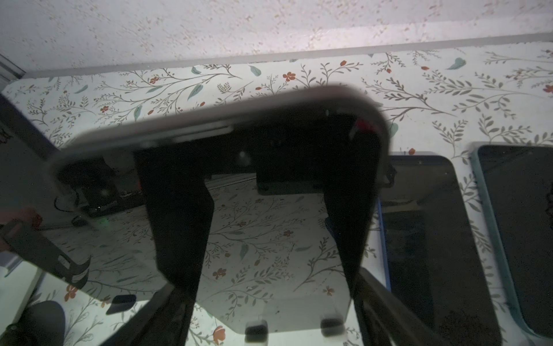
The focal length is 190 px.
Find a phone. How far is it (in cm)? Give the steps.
Pixel: (435, 274)
Edge pixels: (387, 266), (474, 242)
Size in pixels = √((474 − 387)² + (266 − 242)²) = 90 px
True size ≈ 7.4 cm
Depth = focal length × true size / size in pixels = 190 × 7.4 / 90 = 15.6 cm
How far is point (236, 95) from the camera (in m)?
0.290
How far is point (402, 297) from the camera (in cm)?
15.5
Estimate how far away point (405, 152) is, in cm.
21.2
